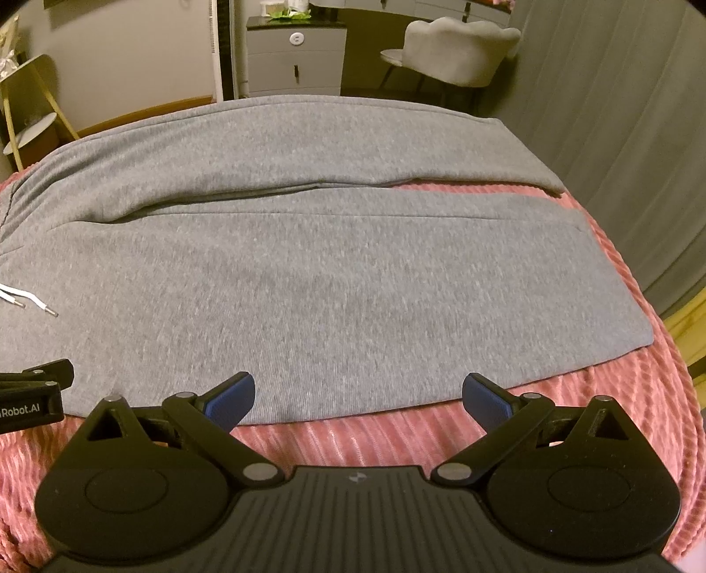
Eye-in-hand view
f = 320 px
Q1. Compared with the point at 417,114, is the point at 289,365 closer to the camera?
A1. yes

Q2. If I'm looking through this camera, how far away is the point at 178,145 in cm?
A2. 38.8 centimeters

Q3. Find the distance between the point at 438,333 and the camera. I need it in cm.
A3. 27.6 centimeters

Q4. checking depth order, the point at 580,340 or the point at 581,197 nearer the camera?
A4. the point at 580,340

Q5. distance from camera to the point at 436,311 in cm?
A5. 28.8 centimeters

